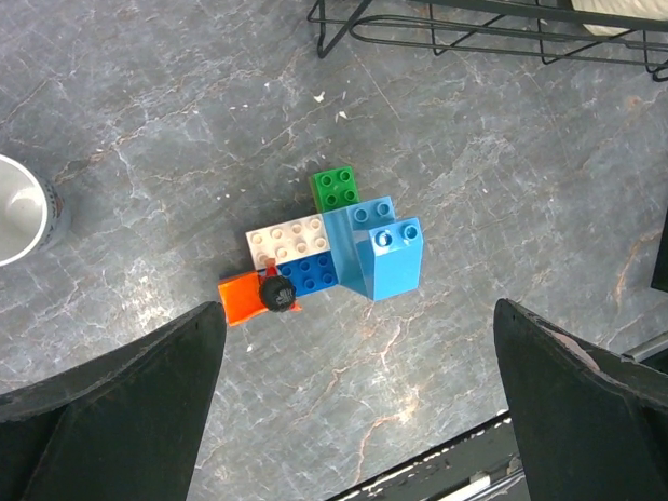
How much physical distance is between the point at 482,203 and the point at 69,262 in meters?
0.367

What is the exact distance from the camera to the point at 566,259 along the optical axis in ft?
1.575

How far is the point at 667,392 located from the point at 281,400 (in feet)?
1.230

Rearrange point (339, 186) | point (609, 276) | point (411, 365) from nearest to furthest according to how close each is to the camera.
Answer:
1. point (339, 186)
2. point (411, 365)
3. point (609, 276)

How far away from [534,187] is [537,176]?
1.2 cm

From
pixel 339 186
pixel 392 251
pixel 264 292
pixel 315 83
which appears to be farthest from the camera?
pixel 315 83

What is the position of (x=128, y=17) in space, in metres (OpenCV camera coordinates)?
(-0.161, -0.184, 0.376)

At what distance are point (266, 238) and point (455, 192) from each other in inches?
7.55

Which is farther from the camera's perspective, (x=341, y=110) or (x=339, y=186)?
(x=341, y=110)

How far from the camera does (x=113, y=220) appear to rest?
38.0 cm

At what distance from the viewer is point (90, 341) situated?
1.246 ft

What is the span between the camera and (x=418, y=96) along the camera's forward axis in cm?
43.4

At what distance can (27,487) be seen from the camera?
6.4cm

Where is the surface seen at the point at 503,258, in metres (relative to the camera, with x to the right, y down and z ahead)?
(0.172, 0.008, 0.462)

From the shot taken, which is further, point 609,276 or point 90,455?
point 609,276

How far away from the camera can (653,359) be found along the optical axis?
511 mm

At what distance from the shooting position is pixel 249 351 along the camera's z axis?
0.408 m

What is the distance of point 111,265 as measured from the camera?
15.00 inches

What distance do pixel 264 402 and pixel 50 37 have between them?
0.336 meters

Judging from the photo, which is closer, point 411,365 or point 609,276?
point 411,365

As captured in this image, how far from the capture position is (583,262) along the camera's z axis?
485 mm

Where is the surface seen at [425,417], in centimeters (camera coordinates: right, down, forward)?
(9.0, 16.3, 45.0)
